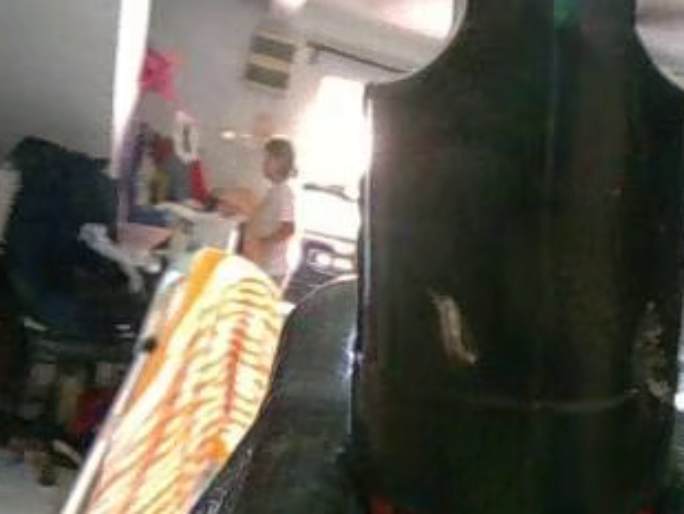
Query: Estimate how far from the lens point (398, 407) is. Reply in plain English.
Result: Seen from the camera, point (398, 407) lies at a depth of 6 cm.
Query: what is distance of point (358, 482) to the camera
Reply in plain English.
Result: From the viewpoint of this photo, point (358, 482) is 7 cm away.
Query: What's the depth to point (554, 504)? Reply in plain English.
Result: The estimated depth of point (554, 504) from the camera is 6 cm.
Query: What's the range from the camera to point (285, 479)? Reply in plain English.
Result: The camera sees point (285, 479) at a depth of 6 cm.
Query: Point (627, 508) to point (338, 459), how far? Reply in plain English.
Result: Going straight from point (627, 508) to point (338, 459) covers 2 cm.
